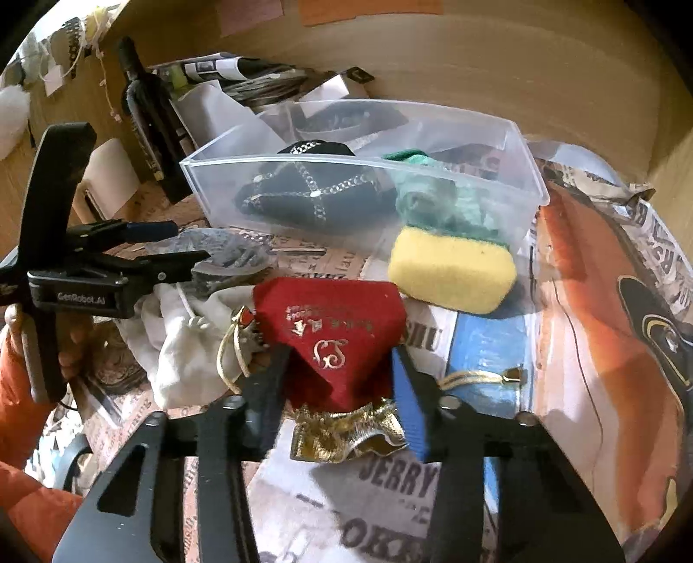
Input: how about point column 184, row 95, is it farther than 61 cm from the camera
Answer in JSON.
Output: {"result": false}
Input: Point column 358, row 271 is how far from the camera, in cm? Answer in JSON.
Output: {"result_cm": 17.0}
Input: Say the depth of point column 257, row 474. I need it in cm. Answer in JSON.
Output: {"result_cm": 9.4}
